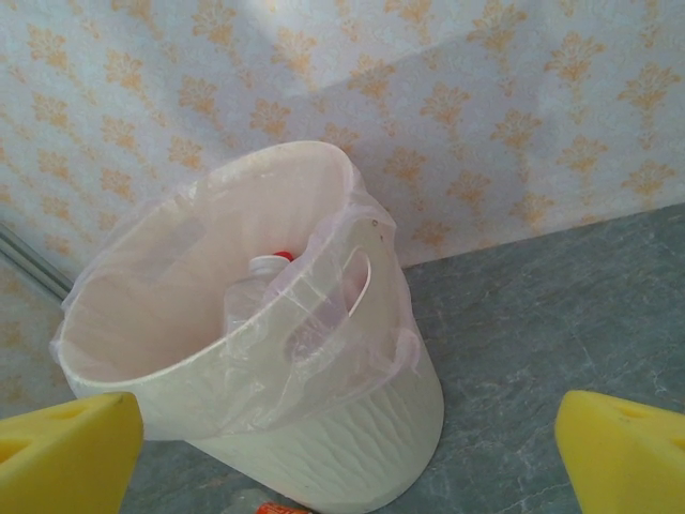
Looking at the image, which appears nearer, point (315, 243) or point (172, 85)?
point (315, 243)

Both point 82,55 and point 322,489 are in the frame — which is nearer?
point 322,489

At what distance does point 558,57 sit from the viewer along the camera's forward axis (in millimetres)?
454

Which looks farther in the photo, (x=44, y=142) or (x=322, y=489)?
(x=44, y=142)

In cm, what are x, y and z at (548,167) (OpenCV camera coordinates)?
(26.1, -11.1, 54.0)

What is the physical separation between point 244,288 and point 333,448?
15.6cm

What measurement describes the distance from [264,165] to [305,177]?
4.6 centimetres

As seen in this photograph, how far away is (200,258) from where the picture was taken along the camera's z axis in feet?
1.476

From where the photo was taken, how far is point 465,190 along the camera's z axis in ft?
1.897

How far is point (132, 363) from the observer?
1.150ft

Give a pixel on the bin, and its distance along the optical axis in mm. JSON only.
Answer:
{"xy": [353, 427], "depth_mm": 306}

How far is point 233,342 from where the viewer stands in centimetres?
22.2

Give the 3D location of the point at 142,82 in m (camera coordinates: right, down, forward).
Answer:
(-0.261, -0.218, 0.531)

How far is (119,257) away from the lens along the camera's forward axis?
0.384 m

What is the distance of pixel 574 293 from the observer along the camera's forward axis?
498 mm

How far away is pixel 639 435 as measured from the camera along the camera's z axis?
7.0cm

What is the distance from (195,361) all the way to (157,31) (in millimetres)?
437

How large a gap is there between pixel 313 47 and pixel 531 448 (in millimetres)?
482
